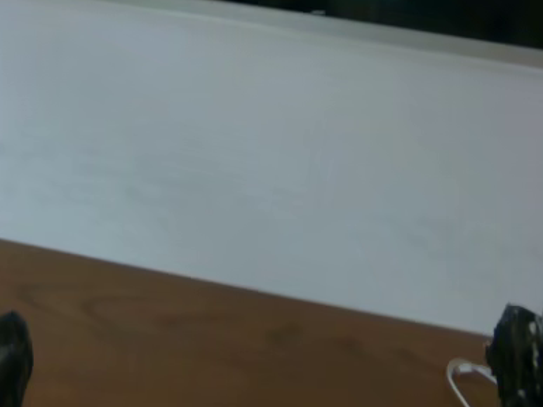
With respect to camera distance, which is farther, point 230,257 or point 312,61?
point 230,257

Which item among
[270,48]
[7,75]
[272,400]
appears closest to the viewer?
[272,400]

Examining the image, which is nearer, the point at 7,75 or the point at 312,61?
the point at 312,61

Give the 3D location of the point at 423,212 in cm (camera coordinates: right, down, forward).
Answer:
(19.6, 1.1, 59.9)

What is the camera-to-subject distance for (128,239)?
659 millimetres

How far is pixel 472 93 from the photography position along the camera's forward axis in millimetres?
538

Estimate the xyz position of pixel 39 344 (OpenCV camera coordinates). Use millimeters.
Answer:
(-258, 157, 499)

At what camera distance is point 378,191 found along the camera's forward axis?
0.594m

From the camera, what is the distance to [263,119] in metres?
0.572

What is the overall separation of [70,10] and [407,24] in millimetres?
425

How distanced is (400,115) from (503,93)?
0.117 metres

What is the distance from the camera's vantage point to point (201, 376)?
1.637ft

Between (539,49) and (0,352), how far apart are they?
2.132 feet

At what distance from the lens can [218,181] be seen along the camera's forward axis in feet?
2.001

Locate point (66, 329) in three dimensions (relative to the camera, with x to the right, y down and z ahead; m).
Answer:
(-0.241, 0.148, 0.529)

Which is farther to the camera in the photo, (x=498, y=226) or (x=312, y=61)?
(x=498, y=226)

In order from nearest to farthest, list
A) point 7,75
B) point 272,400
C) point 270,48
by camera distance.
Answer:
1. point 272,400
2. point 270,48
3. point 7,75

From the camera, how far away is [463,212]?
594mm

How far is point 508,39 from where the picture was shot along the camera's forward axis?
58.3 cm

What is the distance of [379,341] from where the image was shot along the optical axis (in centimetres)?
60.4

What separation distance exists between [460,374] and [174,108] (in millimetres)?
487

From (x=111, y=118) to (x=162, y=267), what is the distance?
0.746 feet

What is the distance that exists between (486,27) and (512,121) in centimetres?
13.1
